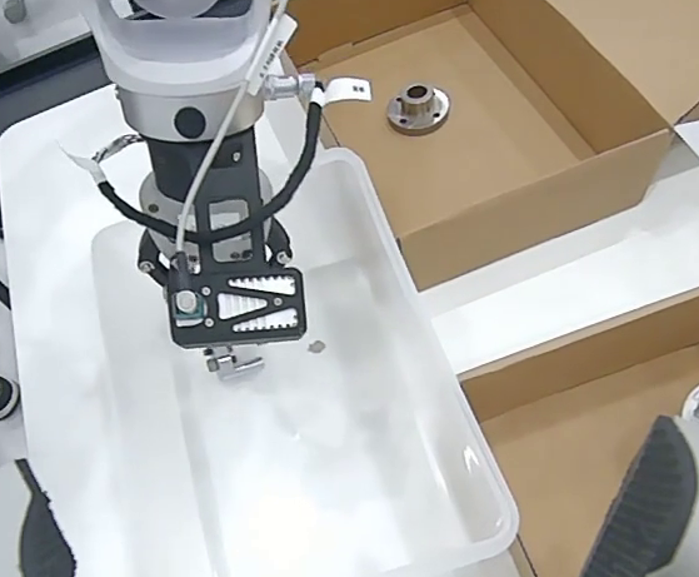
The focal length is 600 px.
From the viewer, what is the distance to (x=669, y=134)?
0.446 m

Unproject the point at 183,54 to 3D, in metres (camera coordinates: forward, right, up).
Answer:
(0.303, -0.080, 0.108)

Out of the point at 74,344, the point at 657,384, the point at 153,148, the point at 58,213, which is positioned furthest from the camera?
the point at 58,213

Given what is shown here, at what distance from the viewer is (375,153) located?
0.559m

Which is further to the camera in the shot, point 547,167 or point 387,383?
point 547,167

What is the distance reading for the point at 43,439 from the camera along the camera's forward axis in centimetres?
44.2

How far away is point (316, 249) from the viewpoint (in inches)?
19.90

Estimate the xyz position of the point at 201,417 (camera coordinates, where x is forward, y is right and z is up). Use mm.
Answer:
(434, -111, -97)

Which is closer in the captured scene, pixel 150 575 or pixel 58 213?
pixel 150 575

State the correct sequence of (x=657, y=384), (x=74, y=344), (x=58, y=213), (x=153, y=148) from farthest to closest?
1. (x=58, y=213)
2. (x=74, y=344)
3. (x=657, y=384)
4. (x=153, y=148)

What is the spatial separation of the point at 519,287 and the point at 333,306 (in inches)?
5.64

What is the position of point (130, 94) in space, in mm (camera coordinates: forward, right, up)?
(312, -108, 92)

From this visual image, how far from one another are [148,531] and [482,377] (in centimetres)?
24.5

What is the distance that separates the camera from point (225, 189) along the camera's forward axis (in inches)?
12.78

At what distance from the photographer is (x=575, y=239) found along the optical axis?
47.4cm

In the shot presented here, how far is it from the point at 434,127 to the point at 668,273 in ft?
0.785

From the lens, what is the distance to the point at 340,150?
0.450m

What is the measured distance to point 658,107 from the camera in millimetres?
453

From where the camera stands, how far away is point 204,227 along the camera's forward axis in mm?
319

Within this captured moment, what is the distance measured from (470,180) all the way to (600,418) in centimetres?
23.2

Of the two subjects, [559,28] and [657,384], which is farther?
[559,28]

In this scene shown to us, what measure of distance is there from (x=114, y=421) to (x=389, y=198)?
0.934ft

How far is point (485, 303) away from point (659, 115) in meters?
0.185
